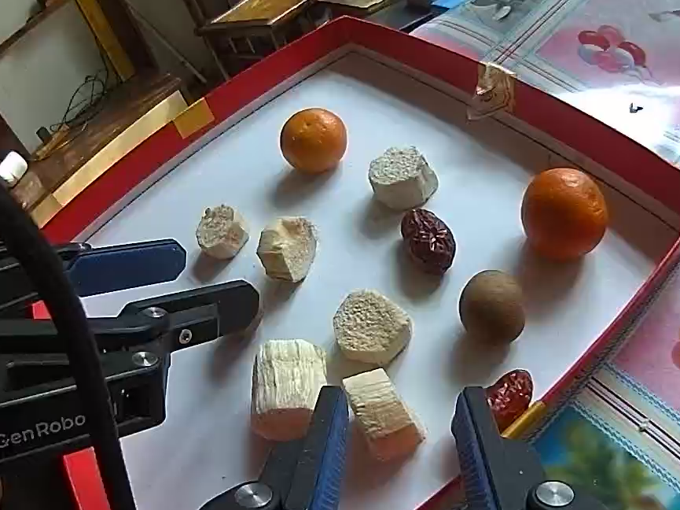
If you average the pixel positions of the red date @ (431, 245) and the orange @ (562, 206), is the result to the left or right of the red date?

right

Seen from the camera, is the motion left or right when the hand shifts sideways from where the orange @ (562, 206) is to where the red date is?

left

